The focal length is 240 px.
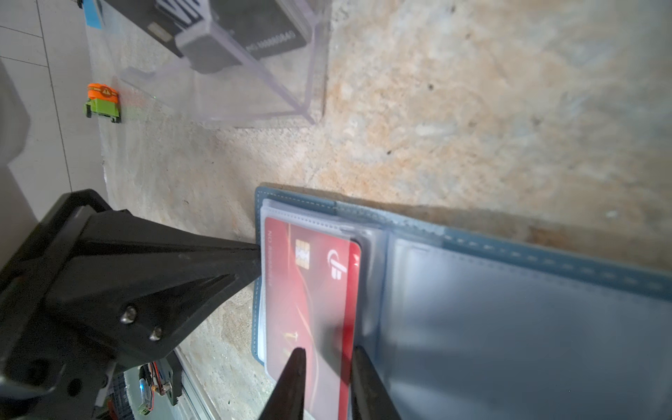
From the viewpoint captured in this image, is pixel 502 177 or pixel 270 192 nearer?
pixel 502 177

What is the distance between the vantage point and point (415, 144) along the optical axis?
0.08 metres

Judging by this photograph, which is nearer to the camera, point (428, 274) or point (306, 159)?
point (428, 274)

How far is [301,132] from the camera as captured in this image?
0.11 metres

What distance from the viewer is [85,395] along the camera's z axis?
102mm

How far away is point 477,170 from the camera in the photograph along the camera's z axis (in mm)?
67

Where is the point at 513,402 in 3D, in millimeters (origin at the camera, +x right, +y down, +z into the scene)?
(53, 46, 65)

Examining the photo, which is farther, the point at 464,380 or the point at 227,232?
the point at 227,232

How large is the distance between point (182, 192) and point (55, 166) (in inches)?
17.08

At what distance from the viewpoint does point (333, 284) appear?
3.57 inches

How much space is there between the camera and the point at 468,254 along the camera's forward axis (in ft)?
0.23

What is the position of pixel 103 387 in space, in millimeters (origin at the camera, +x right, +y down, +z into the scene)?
(-109, 74, 116)

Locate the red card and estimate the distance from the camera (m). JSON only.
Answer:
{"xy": [309, 291], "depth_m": 0.100}

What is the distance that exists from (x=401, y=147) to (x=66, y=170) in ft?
2.06

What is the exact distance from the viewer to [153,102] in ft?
0.73

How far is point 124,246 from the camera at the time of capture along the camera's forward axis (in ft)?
0.35

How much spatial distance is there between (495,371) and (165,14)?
0.565 feet

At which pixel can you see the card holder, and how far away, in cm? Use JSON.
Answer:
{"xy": [298, 198], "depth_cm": 11.2}

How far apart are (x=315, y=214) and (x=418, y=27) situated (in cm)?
6.5
